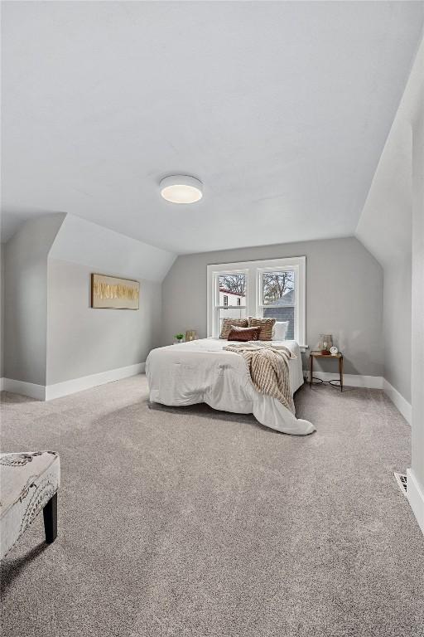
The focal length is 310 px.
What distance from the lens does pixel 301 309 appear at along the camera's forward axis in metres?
5.36

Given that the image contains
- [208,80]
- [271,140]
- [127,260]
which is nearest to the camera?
[208,80]

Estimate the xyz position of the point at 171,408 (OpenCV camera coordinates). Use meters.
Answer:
(-0.51, 1.11, 3.80)

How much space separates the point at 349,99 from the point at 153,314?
17.1 feet

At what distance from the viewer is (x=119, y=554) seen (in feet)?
4.91

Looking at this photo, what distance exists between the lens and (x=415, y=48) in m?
1.53

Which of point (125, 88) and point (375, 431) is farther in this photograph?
point (375, 431)

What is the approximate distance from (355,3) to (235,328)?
4063 millimetres

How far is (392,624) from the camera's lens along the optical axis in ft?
3.79

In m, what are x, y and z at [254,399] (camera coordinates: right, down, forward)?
(0.45, 0.86, 3.28)

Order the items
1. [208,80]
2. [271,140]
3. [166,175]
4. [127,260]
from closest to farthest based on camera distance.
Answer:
[208,80] → [271,140] → [166,175] → [127,260]

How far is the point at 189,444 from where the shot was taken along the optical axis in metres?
2.78

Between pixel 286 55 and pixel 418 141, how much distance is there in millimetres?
958

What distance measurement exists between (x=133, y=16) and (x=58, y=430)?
3245 mm

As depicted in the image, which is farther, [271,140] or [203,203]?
[203,203]

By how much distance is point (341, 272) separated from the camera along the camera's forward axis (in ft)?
16.6

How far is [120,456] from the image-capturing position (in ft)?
8.30

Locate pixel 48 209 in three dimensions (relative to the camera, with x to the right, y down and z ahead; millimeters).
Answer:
(-2038, -1357, 3834)

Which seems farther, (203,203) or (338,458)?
(203,203)

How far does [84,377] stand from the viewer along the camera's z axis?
483 centimetres

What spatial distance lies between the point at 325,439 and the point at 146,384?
10.2ft

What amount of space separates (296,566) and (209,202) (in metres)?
3.31

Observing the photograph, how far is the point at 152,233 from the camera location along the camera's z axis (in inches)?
190
